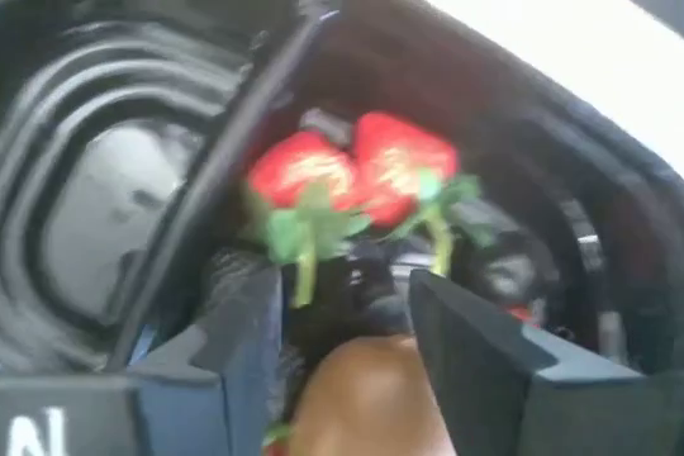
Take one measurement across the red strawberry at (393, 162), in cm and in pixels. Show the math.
Real size: about 2.6 cm
Opposite edges: (357, 122), (419, 191)
Size in the image = sqrt((419 - 357)^2 + (191 - 122)^2) = 93 px
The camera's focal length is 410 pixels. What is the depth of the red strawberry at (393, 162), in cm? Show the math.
Depth = focal length * real size / size in the image = 410 * 2.6 / 93 = 11.5 cm
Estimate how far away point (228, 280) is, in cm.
10.9
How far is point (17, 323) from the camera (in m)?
0.12
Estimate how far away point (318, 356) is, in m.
0.11
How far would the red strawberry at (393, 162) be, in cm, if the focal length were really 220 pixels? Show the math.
Depth = focal length * real size / size in the image = 220 * 2.6 / 93 = 6.2 cm
